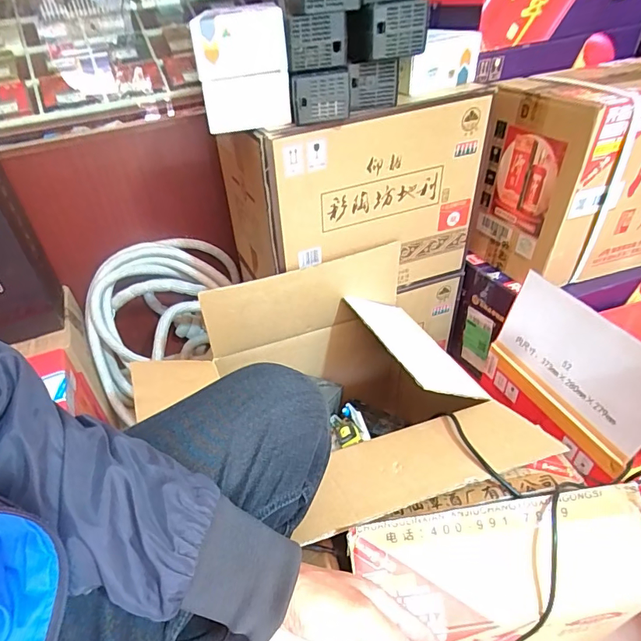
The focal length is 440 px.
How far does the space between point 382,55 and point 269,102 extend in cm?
16.3

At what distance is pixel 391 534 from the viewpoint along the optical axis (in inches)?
17.65

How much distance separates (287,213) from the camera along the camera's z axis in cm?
72.3

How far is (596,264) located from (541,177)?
0.640 ft

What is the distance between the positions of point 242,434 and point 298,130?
1.541 feet

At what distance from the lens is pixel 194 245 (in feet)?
3.619

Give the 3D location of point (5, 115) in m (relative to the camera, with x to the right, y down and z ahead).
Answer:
(-0.599, -0.380, 0.859)

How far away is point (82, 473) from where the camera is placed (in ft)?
0.903

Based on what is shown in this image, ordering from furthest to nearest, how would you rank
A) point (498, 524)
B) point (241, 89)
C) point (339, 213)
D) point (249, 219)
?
point (249, 219) → point (339, 213) → point (241, 89) → point (498, 524)

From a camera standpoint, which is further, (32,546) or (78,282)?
(78,282)

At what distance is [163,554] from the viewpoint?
26.6cm

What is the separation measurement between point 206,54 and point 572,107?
0.517 m

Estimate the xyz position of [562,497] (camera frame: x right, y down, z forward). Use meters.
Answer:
(0.253, 0.188, 0.464)

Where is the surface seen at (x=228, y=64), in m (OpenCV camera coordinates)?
(-0.124, -0.327, 0.628)

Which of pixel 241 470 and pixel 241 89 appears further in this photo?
pixel 241 89

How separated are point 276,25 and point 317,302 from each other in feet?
1.291

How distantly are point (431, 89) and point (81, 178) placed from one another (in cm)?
70.5

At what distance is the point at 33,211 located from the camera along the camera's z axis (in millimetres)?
961

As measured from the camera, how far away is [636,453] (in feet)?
1.889

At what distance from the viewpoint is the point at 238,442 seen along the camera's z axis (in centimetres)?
36.4

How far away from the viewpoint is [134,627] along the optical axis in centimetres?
29.2

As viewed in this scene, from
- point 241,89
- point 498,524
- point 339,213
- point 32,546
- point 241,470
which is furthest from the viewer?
point 339,213

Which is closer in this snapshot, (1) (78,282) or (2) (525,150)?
(2) (525,150)
